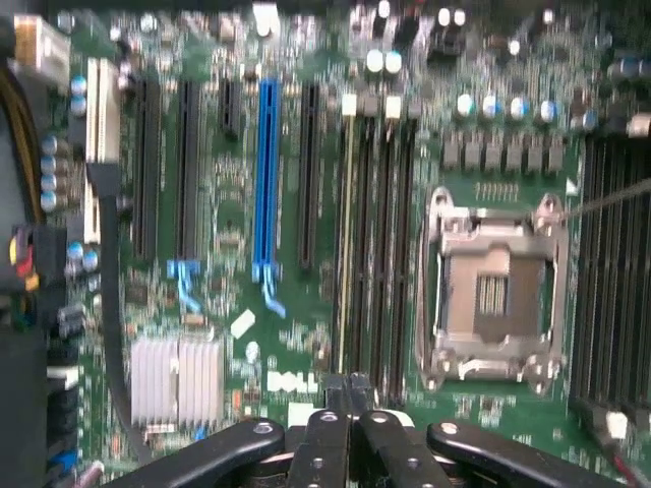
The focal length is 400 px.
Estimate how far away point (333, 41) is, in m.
0.202
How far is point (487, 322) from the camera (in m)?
0.203
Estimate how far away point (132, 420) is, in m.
0.199
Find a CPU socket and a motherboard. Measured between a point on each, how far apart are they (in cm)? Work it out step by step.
CPU socket: pixel (500, 264), depth ≈ 20.2 cm
Motherboard: pixel (353, 182), depth ≈ 20.2 cm
Offset in the image plane ≈ 8.6 cm
Depth offset = 20.2 - 20.2 = 0.0 cm
Total distance = sqrt(offset in the image plane^2 + depth offset^2) = sqrt(8.6^2 + 0.0^2) = 8.6 cm
